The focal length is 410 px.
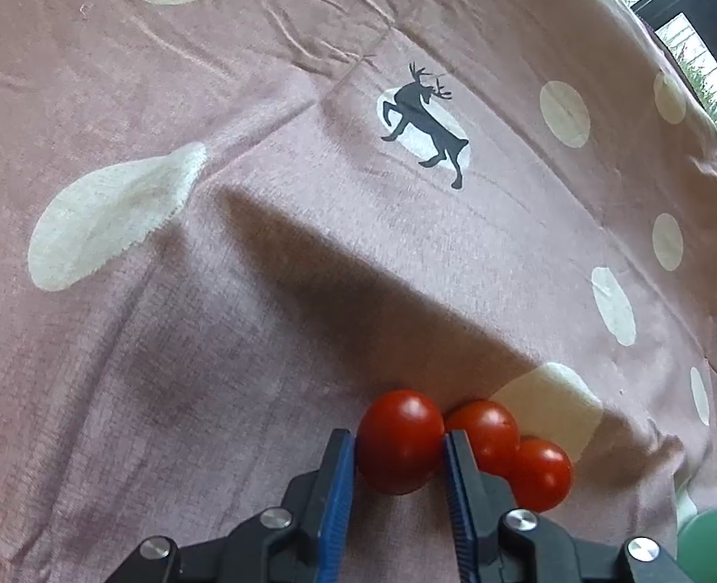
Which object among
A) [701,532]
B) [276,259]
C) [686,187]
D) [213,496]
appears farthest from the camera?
[686,187]

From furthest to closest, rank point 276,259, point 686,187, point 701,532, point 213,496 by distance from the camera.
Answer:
point 686,187 > point 701,532 > point 276,259 > point 213,496

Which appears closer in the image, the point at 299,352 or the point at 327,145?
the point at 299,352

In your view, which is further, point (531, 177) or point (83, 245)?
point (531, 177)

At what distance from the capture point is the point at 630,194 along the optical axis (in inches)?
13.02

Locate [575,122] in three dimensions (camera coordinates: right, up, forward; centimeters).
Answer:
(18.8, 16.0, 30.7)

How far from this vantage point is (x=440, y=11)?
261 millimetres

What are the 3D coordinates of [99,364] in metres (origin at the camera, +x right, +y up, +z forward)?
(-0.059, -0.014, 0.077)

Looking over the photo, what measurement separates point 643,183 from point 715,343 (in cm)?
23.3

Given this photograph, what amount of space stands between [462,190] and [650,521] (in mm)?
205

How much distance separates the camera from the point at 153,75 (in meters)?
0.153

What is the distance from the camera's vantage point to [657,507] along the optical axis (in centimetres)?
14.9

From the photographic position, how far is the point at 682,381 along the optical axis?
283 mm

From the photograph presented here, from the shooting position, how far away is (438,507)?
127mm

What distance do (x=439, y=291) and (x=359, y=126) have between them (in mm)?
103

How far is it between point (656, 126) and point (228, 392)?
18.63 inches

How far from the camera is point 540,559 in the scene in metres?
0.056

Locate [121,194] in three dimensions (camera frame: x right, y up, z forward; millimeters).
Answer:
(-77, 33, 114)

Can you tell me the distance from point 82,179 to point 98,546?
0.117 meters

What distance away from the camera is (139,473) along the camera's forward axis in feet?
0.268

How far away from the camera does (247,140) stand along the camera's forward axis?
5.47 inches

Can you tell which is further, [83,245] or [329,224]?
[329,224]

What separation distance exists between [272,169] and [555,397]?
139 mm
